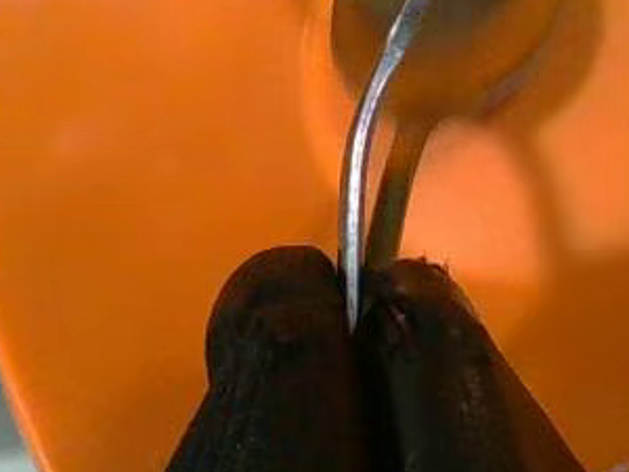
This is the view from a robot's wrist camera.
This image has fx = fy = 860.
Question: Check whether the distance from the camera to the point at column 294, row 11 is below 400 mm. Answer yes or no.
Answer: yes

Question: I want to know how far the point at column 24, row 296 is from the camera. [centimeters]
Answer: 14.6 cm

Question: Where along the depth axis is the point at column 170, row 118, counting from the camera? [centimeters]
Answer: 17.3 cm

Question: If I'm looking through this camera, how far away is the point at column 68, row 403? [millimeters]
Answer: 135 mm

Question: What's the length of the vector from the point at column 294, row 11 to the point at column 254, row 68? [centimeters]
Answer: 1.4 cm

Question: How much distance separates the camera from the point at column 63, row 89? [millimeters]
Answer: 168 mm

